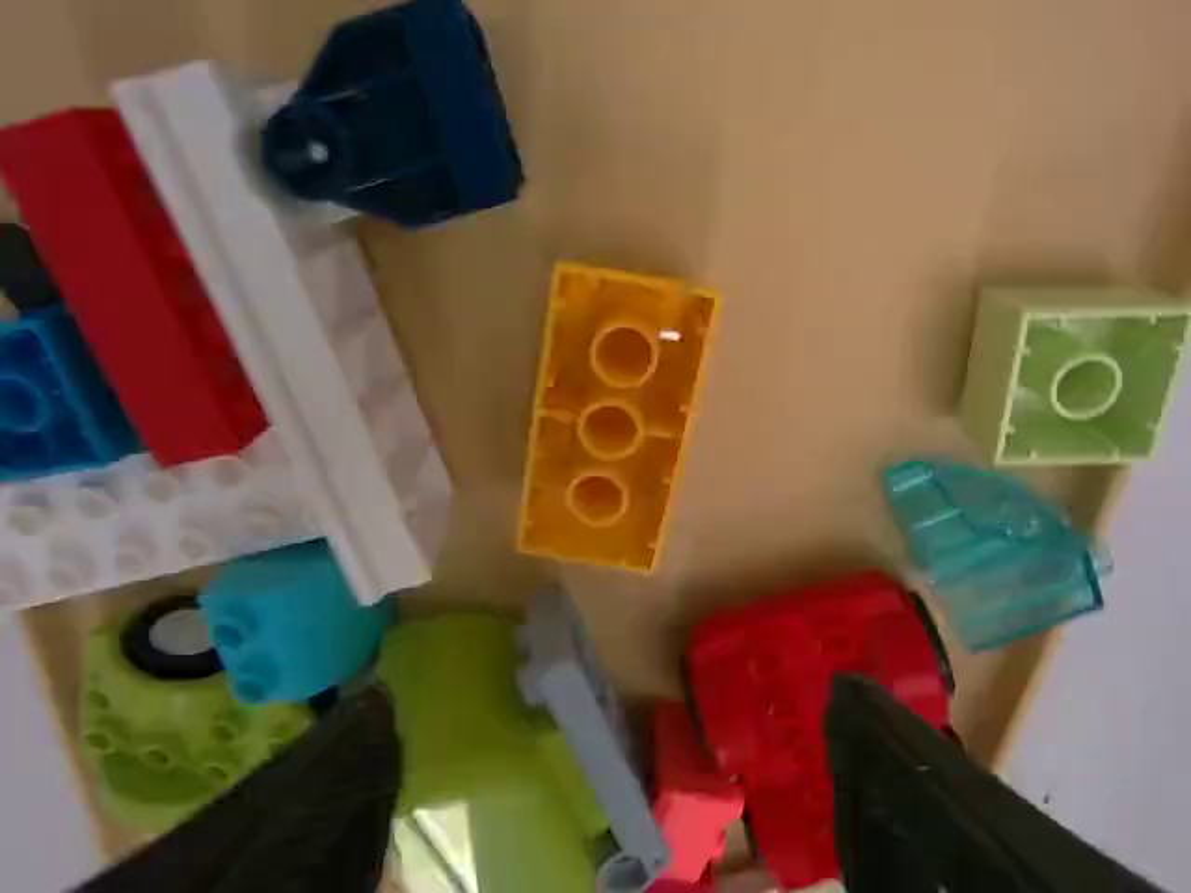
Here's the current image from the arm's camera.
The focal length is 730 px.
Does the orange-yellow brick seen at <613, 419> measure wider than 0.5 in across? True or false?
True.

